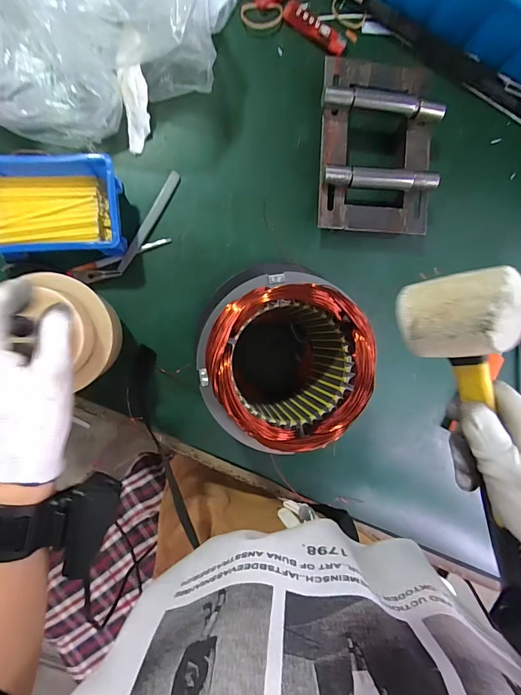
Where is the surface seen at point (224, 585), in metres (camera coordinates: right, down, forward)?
(-0.021, 0.140, 0.224)

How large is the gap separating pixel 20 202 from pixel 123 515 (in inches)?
23.05

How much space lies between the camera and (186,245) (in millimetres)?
465

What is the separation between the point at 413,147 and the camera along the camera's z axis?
46.0cm

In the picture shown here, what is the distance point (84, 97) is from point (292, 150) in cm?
24.1

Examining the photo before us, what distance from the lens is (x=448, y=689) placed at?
0.164 meters

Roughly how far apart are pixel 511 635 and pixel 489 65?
0.611 m

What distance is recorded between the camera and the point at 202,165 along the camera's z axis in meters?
0.467

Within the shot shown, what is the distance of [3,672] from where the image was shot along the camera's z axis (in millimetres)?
250

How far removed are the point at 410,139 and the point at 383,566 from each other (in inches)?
18.02

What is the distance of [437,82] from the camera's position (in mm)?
469

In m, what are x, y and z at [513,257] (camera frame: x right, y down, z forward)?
(0.337, -0.119, 0.507)

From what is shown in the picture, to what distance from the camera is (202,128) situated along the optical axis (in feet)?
1.522

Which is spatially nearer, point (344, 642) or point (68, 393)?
point (344, 642)

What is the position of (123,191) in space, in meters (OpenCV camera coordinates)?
(-0.163, -0.185, 0.454)

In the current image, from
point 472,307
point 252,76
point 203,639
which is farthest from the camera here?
point 252,76

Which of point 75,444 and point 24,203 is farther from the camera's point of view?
point 75,444

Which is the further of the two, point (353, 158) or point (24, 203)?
point (353, 158)

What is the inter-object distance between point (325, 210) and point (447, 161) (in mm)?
191

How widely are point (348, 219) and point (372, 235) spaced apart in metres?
0.039

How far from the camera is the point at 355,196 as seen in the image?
0.484 m

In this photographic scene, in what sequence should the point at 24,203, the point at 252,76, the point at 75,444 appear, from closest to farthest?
the point at 24,203 < the point at 252,76 < the point at 75,444

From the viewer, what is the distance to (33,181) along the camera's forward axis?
419 millimetres
